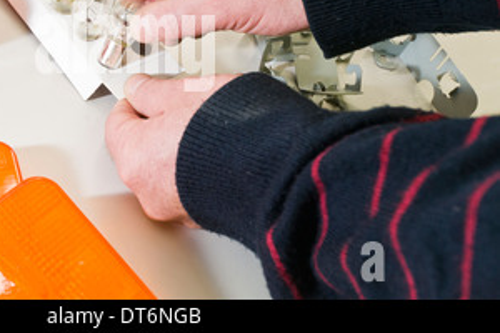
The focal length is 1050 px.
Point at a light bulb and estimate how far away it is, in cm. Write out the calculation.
Position in the image: (115, 39)
Edge pixels: (109, 69), (124, 7)
Span in pixels = √((124 - 109)² + (69 - 7)²) = 64 px
Real span ≈ 4.4 cm
Depth = focal length · real span / span in pixels = 1050 · 4.4 / 64 = 72.2 cm
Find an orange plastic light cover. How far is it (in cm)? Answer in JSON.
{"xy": [54, 248], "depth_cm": 62.9}
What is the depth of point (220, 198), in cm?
64.4
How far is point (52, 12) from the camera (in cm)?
74.7
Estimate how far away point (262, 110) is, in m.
0.652
